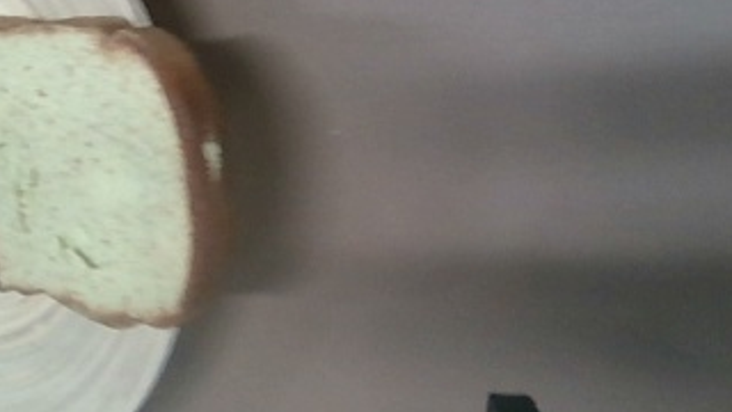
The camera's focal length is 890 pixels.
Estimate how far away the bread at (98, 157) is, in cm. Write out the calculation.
Physical size ≈ 11.0 cm
Edges: (75, 18), (127, 325)
Size in pixels = √((127 - 75)² + (325 - 18)²) = 311 px
Distance from the camera = focal length · physical size / size in pixels = 890 · 11.0 / 311 = 31.5 cm
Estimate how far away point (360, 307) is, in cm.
33.7
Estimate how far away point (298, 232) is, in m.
0.345
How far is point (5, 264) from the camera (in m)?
0.372
